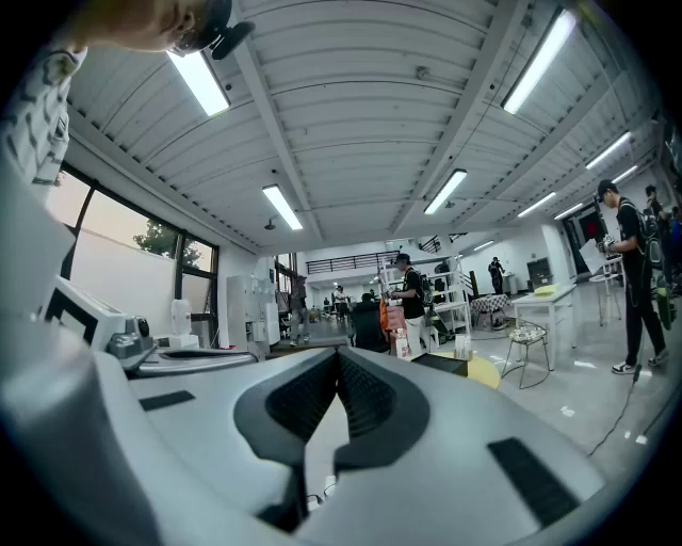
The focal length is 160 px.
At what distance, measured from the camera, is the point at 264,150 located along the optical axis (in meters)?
1.53

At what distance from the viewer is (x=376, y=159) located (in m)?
1.90

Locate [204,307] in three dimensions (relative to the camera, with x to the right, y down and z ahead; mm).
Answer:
(-2795, 756, 2711)

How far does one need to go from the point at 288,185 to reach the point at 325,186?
57.3 centimetres

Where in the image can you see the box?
[440, 366]

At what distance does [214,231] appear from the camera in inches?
106.61

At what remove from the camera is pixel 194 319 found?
2.42 metres

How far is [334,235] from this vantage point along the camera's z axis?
14.135 feet

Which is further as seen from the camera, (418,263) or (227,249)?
(418,263)

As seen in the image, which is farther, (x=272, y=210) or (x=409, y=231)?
(x=409, y=231)

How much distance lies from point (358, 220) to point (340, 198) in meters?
0.97

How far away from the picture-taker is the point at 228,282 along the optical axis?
291.6 cm

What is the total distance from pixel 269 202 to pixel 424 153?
2.52m

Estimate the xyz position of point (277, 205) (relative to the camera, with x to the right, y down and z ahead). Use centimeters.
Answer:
(-86.1, -90.8, 206.5)

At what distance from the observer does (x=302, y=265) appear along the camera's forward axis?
499.7 cm

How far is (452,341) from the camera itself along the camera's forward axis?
8.786 ft

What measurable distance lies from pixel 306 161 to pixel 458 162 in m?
2.27

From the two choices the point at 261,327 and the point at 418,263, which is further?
the point at 418,263
